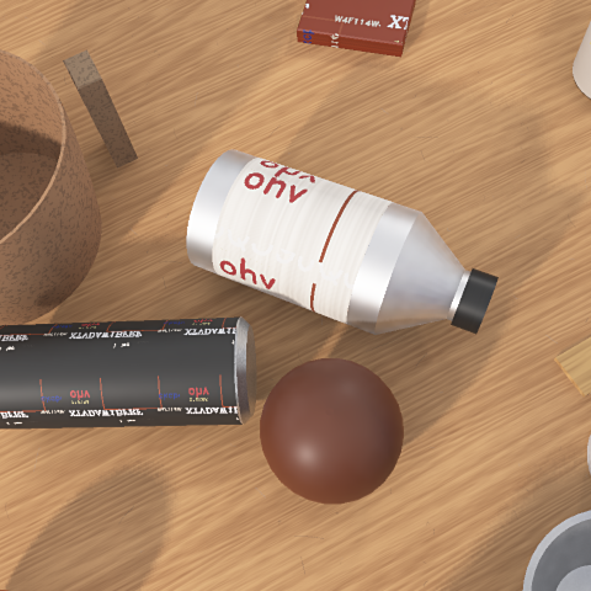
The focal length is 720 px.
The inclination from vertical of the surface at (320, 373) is 53 deg.
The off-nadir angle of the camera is 24 deg.
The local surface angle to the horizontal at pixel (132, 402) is 49 deg.
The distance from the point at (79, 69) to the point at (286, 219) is 14.3 cm.
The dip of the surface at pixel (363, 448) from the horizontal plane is 37 deg.
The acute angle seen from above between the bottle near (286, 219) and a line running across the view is 24 deg.
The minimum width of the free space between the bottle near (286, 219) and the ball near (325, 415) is 2.1 cm.
